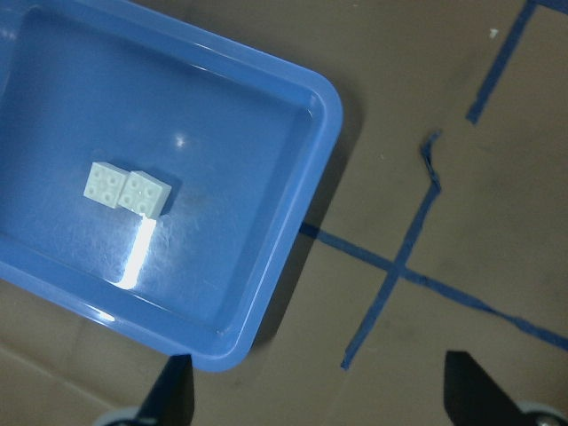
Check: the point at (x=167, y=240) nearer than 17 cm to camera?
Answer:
nope
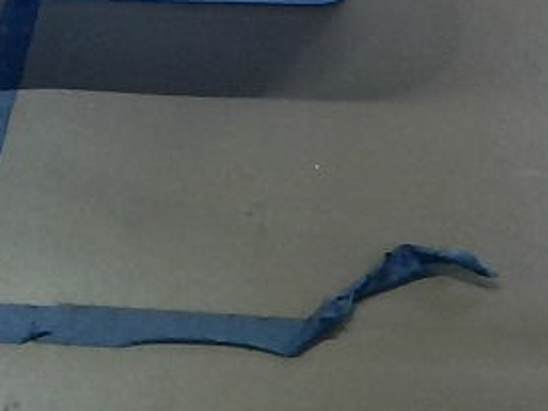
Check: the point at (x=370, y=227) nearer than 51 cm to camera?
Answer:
yep
